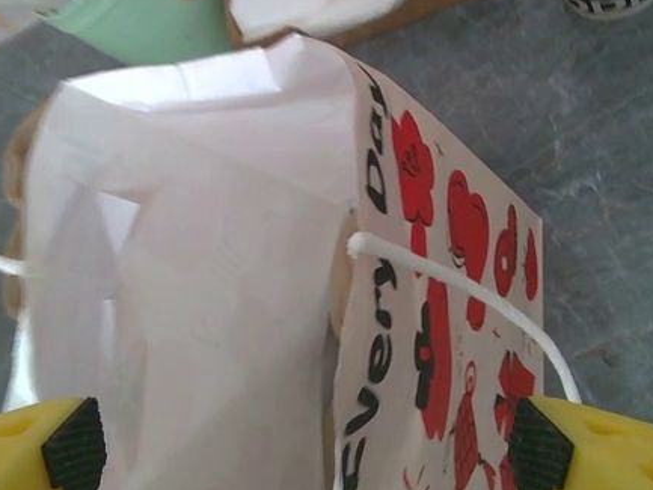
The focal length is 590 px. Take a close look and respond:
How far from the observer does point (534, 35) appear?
15.46 inches

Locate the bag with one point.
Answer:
(267, 297)

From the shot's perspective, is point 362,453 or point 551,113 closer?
point 362,453

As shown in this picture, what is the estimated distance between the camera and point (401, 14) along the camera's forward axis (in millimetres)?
433

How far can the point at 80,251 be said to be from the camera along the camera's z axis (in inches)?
8.72

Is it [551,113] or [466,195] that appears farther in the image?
[551,113]

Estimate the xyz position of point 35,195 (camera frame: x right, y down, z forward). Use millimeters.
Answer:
(-106, -18, 209)

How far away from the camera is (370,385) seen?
0.152 metres

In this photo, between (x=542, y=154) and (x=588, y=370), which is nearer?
(x=588, y=370)

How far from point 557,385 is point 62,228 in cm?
28.0

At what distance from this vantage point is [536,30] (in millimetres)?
393

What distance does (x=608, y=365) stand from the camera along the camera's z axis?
33.9cm

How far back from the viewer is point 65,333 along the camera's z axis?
21.3 centimetres

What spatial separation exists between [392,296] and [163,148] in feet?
0.389

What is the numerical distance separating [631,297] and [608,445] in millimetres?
296

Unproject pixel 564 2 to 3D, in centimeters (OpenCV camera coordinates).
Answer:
(15.9, -16.2, 38.7)

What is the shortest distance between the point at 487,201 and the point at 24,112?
0.639 m

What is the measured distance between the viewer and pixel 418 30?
44.0 cm
